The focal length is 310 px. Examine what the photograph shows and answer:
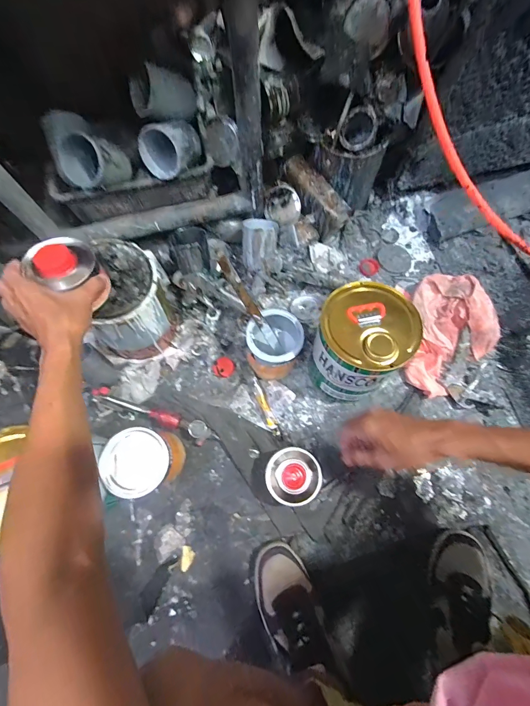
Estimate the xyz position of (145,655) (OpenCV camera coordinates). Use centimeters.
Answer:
(-20.6, 52.2, 53.4)

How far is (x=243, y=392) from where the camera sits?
0.676 metres

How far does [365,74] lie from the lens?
1.904 feet

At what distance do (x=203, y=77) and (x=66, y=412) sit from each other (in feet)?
2.210

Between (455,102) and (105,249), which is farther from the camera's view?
(455,102)

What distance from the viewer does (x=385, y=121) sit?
24.56 inches

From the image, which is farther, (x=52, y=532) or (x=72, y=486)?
(x=72, y=486)

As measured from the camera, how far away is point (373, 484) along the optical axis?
620 millimetres

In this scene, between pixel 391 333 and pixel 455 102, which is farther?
pixel 455 102

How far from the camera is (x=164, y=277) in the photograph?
766 mm

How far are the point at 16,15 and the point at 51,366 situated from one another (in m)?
0.902

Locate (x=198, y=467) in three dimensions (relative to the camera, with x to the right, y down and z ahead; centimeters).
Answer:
(-13.6, 23.4, 63.5)

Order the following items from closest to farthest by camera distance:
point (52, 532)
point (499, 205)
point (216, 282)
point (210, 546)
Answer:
point (52, 532)
point (210, 546)
point (216, 282)
point (499, 205)

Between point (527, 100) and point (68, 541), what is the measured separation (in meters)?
1.047

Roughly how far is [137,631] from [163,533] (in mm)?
153

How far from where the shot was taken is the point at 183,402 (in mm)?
675

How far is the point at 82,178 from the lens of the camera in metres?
0.573

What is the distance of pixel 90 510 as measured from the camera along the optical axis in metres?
0.293

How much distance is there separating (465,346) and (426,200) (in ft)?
1.379

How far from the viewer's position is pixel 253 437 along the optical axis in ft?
2.122

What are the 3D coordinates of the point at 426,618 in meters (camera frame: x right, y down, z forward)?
(0.283, 0.466, 0.543)

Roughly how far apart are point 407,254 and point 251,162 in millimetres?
453

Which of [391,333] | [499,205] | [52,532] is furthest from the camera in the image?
[499,205]
